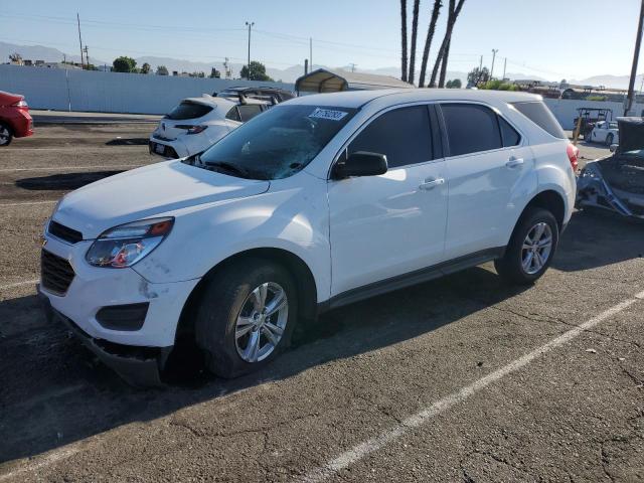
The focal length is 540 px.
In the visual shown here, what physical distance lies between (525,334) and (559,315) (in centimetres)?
63

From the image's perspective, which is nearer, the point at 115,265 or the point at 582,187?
the point at 115,265

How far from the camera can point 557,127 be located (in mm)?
5617

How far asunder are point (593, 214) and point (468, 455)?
7885 millimetres

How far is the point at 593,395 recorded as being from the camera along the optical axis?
360cm

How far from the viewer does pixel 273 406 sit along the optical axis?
334 centimetres

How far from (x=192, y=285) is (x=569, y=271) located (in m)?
4.73

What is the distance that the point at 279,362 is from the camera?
387 cm

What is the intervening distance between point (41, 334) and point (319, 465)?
2477 millimetres

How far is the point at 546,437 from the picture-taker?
315cm

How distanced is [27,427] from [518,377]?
314cm

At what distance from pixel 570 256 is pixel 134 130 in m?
17.3

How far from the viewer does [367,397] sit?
11.4 ft

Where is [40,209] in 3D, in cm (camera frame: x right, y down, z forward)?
(-393, -44, 751)

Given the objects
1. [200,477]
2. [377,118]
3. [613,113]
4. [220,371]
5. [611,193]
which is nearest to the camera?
[200,477]

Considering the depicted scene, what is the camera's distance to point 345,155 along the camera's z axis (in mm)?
3957

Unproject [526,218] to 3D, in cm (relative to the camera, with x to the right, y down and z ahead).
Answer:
(200, -22, 526)

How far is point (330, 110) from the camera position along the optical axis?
170 inches

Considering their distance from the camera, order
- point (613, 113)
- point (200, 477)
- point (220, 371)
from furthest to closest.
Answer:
point (613, 113), point (220, 371), point (200, 477)

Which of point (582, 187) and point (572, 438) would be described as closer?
point (572, 438)

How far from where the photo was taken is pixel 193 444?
296 cm

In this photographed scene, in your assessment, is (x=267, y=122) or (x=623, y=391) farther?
(x=267, y=122)

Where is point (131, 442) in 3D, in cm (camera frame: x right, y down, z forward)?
(-105, 110, 295)
